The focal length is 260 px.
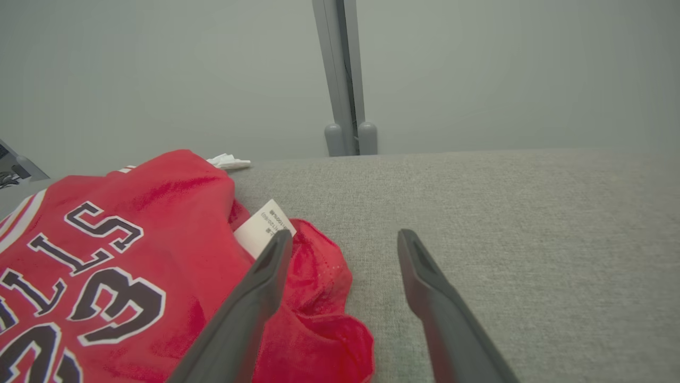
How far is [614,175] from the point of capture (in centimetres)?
19.1

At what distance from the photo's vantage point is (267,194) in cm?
22.7

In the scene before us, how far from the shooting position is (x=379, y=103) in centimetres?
50.3

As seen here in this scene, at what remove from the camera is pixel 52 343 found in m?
0.130

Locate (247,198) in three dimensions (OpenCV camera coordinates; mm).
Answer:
(-80, -12, 228)

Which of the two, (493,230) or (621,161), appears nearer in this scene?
(493,230)

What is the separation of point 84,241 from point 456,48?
1.737ft

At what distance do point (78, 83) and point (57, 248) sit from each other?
0.590m

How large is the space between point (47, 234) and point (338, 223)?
220 millimetres

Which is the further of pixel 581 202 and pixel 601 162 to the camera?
pixel 601 162

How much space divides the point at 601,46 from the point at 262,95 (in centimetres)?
57.7

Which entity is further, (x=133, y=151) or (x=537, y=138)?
(x=133, y=151)

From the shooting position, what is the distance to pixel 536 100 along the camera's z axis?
0.453m

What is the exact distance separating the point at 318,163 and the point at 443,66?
333mm

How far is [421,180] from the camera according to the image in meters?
0.219

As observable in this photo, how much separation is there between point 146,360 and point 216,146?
592 mm

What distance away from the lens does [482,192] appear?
0.645 ft

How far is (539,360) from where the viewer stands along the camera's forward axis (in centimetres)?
11.2

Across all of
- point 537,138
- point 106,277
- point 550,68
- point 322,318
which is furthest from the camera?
point 537,138

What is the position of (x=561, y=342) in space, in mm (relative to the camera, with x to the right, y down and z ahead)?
(103, 60, 116)

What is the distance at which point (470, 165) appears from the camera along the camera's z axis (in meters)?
0.227

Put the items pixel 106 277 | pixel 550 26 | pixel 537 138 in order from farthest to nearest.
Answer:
pixel 537 138 → pixel 550 26 → pixel 106 277

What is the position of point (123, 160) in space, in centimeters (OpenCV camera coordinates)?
(-58.4, -13.9, 69.5)
